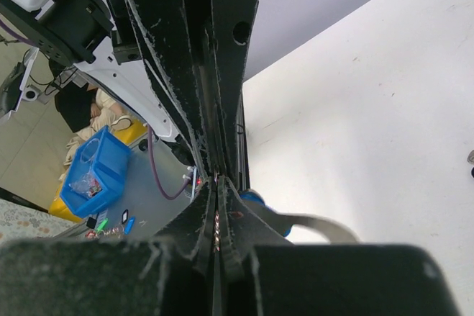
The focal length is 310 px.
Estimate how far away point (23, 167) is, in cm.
254.7
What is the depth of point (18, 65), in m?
0.788
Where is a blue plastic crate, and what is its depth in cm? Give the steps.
Position in the image: (91, 172)
Opposite edges: (66, 205), (126, 145)
Size in the image = sqrt((126 - 66)^2 + (205 - 145)^2) = 85 px
Real size: about 24.5 cm
Depth = focal length * real size / size in the image = 310 * 24.5 / 85 = 89.4 cm
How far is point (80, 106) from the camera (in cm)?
303.0
